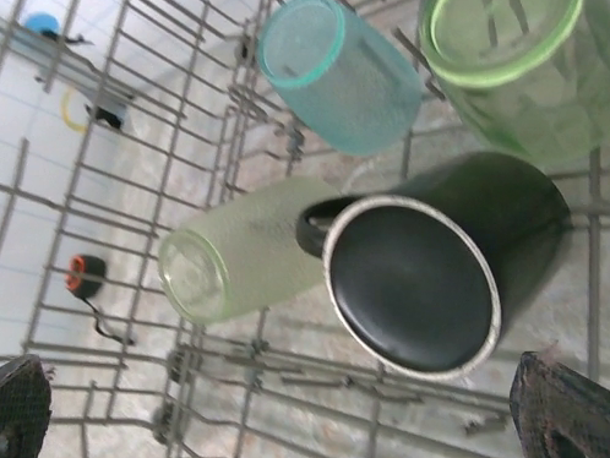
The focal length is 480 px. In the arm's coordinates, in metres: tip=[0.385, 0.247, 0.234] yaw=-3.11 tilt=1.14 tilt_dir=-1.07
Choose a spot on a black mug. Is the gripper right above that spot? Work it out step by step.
Black mug: at (437, 260)
Spot straight below the gripper: (598, 426)
Gap right in the image ≈ -0.008 m
Gap up in the image ≈ 0.054 m
Image right, in the arm's axes = (cos(yaw), sin(yaw)) = (cos(-3.11), sin(-3.11)) = (-1.000, -0.032)
Image up, in the arm's axes = (-sin(yaw), cos(yaw)) = (0.032, -1.000)
Move = gap right × image right + gap up × image up = -0.008 × (-1.000, -0.032) + 0.054 × (0.032, -1.000) = (0.010, -0.054) m
Target = tip + move = (0.385, 0.247) + (0.010, -0.054) = (0.395, 0.193) m
Length of the move = √(0.010² + (-0.054)²) = 0.055 m
Lined up (within 0.02 m)? 0.055 ≥ 0.02, so no
